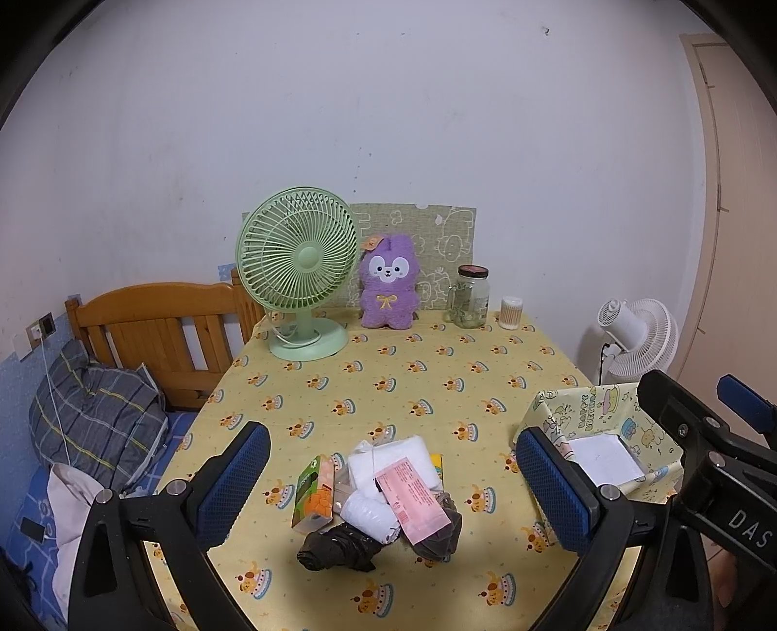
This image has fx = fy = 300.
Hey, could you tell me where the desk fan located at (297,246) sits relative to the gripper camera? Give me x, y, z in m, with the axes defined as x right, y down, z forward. (-0.143, -0.142, 0.426)
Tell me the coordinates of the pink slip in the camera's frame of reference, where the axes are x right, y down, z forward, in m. (0.020, 0.148, 0.238)
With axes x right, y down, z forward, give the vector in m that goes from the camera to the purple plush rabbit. (-0.004, -0.153, 0.656)
